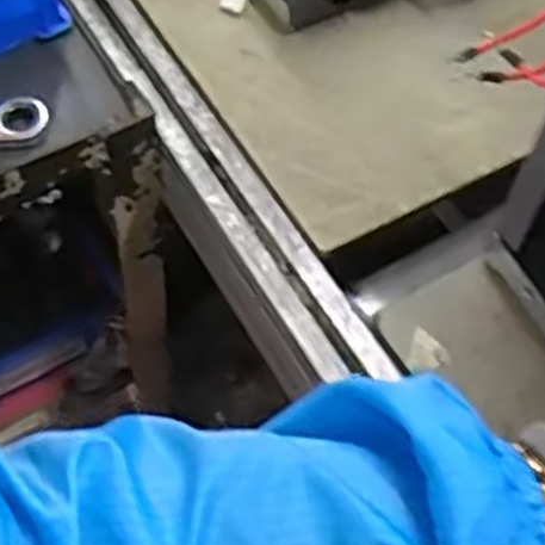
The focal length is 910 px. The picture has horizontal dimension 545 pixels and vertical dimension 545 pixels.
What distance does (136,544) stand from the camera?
1.045 feet

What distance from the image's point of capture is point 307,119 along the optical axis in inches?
23.68

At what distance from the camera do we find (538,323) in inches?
20.77

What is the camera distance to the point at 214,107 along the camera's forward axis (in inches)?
23.70

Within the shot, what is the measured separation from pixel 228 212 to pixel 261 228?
0.076 ft

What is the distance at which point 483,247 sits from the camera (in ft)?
1.88

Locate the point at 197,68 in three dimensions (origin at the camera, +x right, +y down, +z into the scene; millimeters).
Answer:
(-51, -141, 618)

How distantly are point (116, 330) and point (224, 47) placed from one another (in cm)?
36.5

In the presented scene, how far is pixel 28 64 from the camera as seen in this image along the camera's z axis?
2.015 ft

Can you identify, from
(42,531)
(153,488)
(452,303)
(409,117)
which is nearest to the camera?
(42,531)

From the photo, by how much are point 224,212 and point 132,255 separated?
16.5cm

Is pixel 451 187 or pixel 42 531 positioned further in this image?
pixel 451 187

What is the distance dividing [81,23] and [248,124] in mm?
145

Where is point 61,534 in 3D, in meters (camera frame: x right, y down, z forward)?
(-0.070, 0.086, 0.306)

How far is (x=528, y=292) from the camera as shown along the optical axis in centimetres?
53.0

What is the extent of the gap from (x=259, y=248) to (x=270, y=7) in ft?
0.68

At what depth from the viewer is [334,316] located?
545mm

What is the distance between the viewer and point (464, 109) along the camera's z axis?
63.8 centimetres

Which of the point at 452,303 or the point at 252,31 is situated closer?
the point at 452,303

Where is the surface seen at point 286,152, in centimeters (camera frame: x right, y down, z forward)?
(0.9, -7.8, 58.6)

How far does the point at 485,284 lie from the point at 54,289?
0.54 meters

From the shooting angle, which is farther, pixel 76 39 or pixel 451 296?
pixel 76 39

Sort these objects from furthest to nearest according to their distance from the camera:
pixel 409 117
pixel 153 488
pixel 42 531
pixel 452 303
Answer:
pixel 409 117 → pixel 452 303 → pixel 153 488 → pixel 42 531
